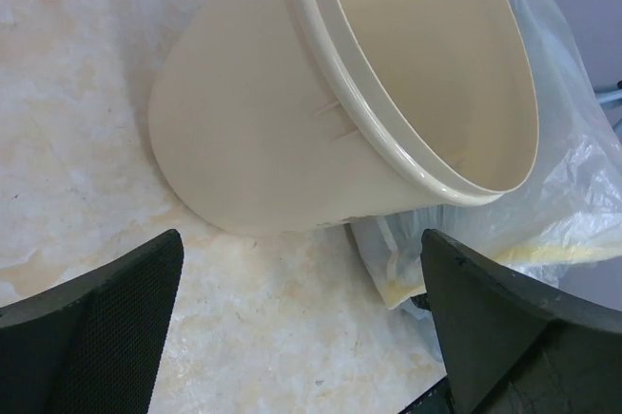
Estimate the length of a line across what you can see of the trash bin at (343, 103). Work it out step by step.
True span ≈ 29.7 cm
Opposite edges: (152, 96), (534, 96)
Apparent span = 534 − 152 = 382 px
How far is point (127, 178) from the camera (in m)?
0.35
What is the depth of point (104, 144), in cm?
34.0
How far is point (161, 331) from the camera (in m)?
0.13
